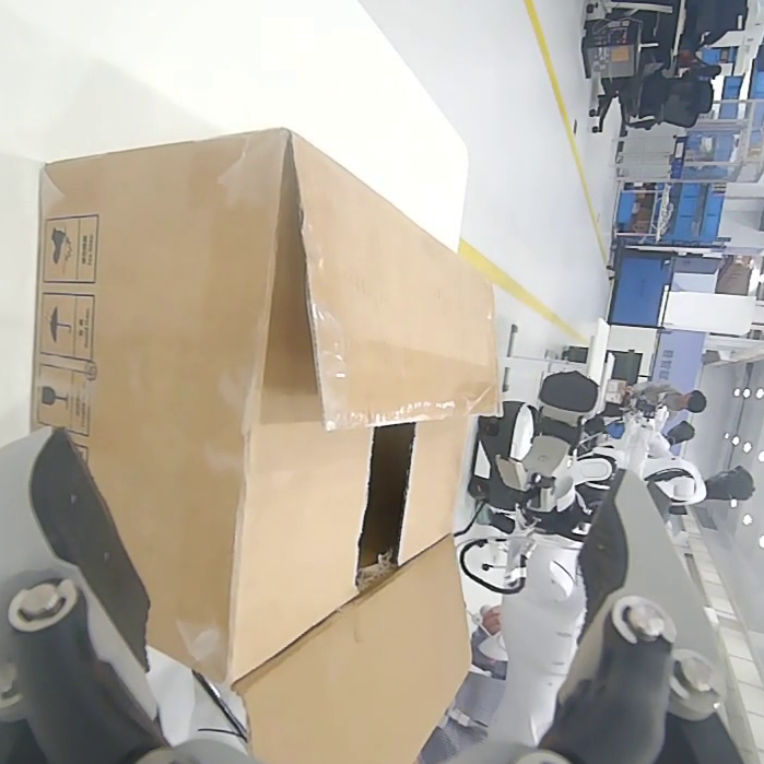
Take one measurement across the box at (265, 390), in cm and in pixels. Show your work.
Actual size ≈ 25.3 cm
Edges: (265, 131), (265, 718)
Size in the image = 718 - 131 = 587 px
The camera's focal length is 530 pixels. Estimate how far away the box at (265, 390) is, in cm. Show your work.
Depth = focal length * actual size / size in the image = 530 * 25.3 / 587 = 22.8 cm
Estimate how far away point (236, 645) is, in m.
0.229
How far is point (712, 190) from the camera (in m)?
6.225
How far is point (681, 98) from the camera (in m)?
4.785
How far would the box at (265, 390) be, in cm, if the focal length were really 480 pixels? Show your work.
Depth = focal length * actual size / size in the image = 480 * 25.3 / 587 = 20.7 cm
